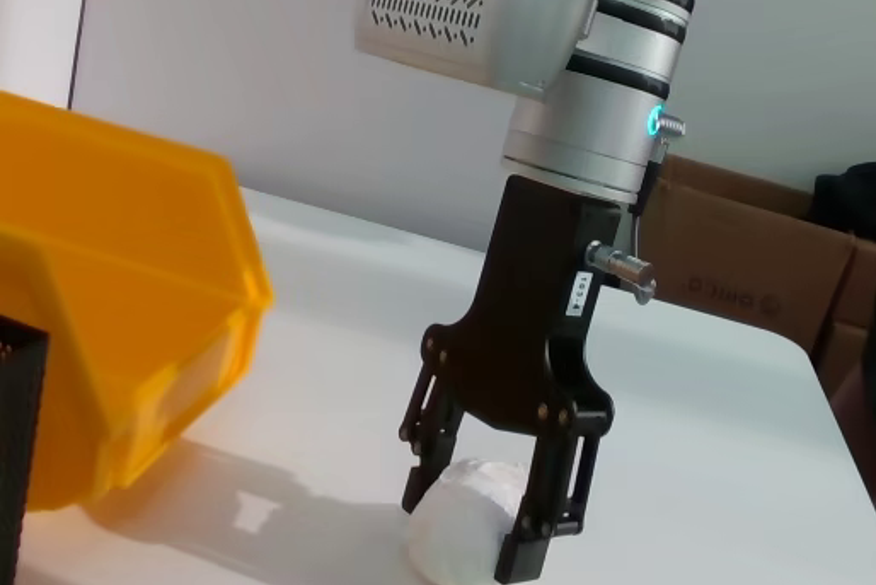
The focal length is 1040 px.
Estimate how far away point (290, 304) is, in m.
0.63
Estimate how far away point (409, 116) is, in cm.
81.2
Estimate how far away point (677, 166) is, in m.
3.11
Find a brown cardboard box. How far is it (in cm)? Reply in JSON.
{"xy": [750, 266], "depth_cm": 270.8}
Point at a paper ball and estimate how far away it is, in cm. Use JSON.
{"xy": [464, 538], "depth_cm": 40.6}
